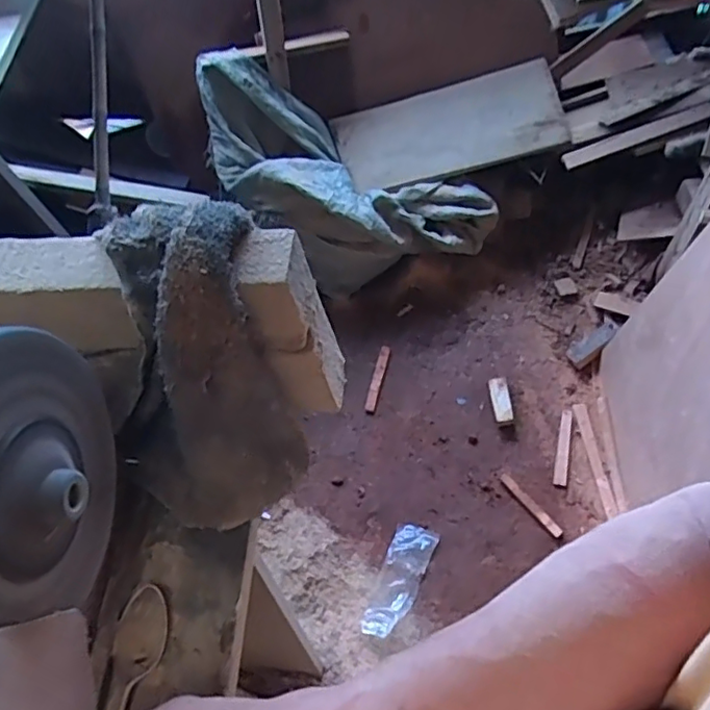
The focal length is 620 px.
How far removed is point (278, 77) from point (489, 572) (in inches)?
50.47

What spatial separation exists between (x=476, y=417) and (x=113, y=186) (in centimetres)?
112.4

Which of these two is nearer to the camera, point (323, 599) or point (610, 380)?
point (323, 599)

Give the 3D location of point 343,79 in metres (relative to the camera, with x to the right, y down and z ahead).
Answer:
(-0.031, -0.717, 1.612)

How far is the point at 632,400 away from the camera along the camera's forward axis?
140.4cm

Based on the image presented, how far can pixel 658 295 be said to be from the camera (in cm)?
129.5

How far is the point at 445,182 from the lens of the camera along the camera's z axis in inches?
62.36

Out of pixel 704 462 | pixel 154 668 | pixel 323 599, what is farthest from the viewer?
pixel 323 599

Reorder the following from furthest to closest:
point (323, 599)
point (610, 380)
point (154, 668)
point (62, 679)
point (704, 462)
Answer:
point (610, 380) → point (323, 599) → point (704, 462) → point (154, 668) → point (62, 679)

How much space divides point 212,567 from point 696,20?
195.4 cm

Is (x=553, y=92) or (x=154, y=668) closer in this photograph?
(x=154, y=668)

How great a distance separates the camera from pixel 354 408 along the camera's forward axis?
1.571 m

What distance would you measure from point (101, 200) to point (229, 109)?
1.267 feet

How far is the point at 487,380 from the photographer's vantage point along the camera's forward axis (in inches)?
60.94

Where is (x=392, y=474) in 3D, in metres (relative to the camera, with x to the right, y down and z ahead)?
(0.090, 0.283, 1.468)

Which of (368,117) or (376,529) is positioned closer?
(376,529)

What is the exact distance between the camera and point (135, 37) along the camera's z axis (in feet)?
5.165

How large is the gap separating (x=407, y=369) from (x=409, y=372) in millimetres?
12

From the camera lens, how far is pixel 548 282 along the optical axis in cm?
167.6

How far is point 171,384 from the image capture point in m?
0.350

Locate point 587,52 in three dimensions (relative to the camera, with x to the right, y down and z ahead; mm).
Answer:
(637, -827, 1693)

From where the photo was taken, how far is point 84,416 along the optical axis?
0.317 meters

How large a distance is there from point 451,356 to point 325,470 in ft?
1.454
